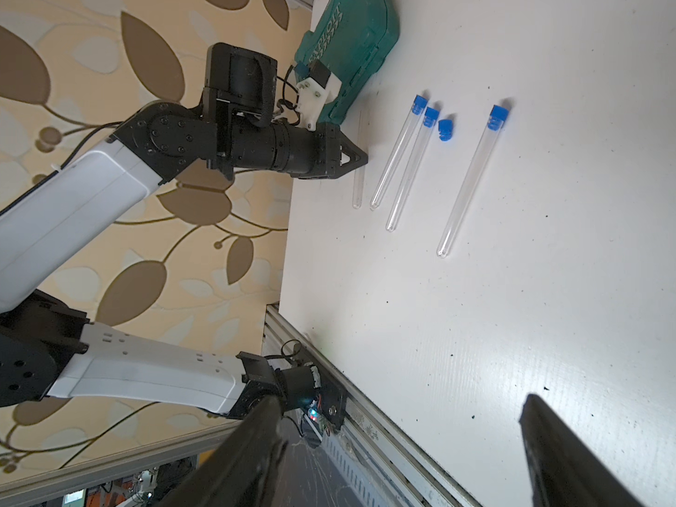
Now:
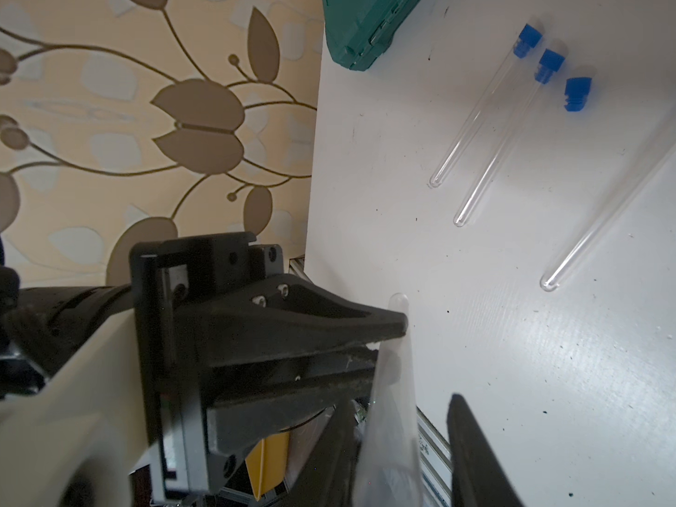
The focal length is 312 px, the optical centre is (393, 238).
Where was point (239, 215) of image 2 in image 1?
[223, 261]
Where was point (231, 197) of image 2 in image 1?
[217, 245]
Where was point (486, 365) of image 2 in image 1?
[413, 334]
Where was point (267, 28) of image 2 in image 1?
hidden
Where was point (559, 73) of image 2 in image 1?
[437, 120]
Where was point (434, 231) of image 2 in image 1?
[374, 241]
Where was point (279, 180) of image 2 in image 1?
[260, 231]
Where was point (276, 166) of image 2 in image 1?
[258, 220]
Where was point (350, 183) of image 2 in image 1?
[317, 222]
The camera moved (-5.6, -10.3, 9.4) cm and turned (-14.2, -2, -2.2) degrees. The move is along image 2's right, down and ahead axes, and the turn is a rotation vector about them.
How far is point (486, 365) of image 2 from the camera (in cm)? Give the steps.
Same point in image 1: (413, 334)
Lens distortion: small, but non-square pixels can throw off triangulation
Depth by eye ≈ 30.7 cm
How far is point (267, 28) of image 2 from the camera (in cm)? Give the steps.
Same point in image 1: hidden, so can't triangulate
Depth by eye ≈ 57.5 cm
